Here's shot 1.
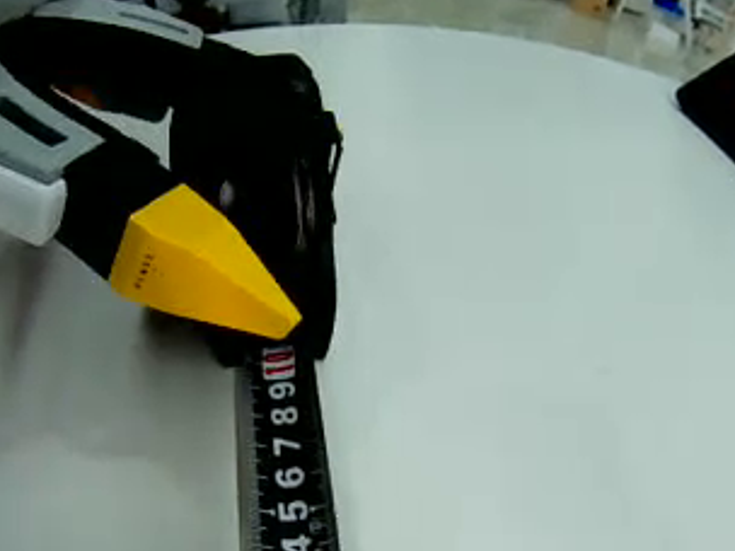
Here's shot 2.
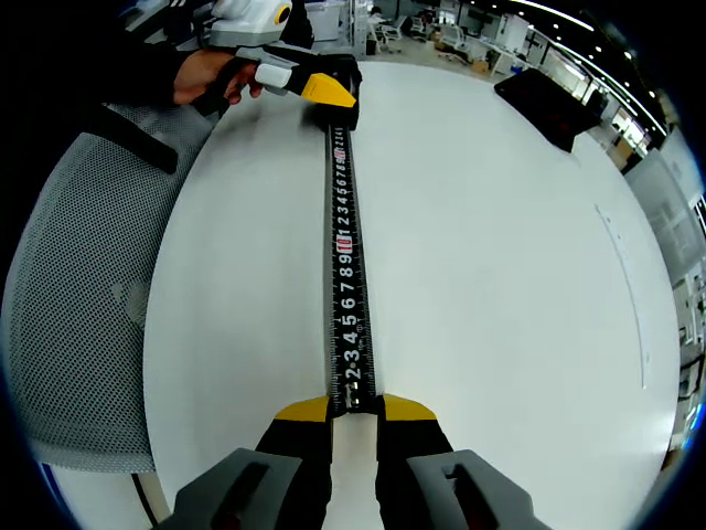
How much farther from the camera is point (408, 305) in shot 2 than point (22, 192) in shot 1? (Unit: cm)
4.5

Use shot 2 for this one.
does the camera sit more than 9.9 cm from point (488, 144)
yes

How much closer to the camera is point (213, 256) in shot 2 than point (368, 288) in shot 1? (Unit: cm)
4.1

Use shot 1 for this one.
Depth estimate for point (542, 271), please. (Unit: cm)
21.8

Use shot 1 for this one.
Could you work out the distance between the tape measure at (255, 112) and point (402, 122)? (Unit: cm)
15.3

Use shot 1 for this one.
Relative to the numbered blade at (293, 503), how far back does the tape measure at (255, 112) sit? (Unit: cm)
4.8

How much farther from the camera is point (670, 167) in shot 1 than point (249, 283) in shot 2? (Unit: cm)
15.2

